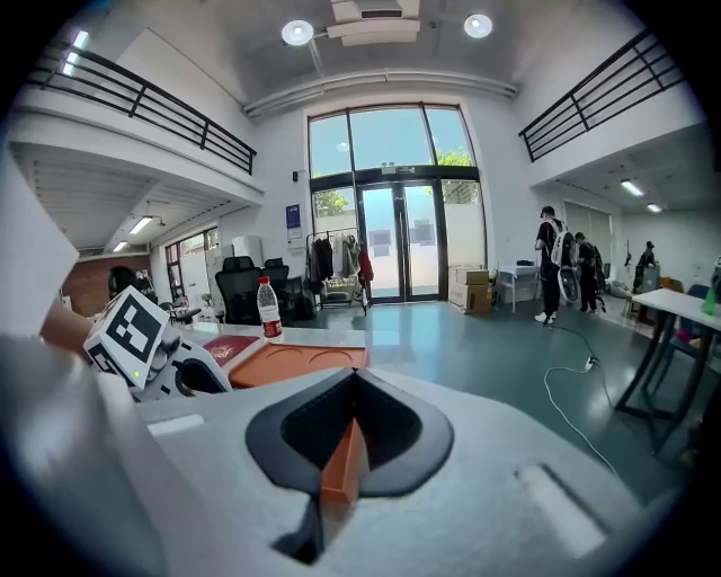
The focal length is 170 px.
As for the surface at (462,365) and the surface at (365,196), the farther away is the surface at (365,196).
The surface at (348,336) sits 2 ft from the camera.
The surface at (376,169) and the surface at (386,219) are 3 ft apart.
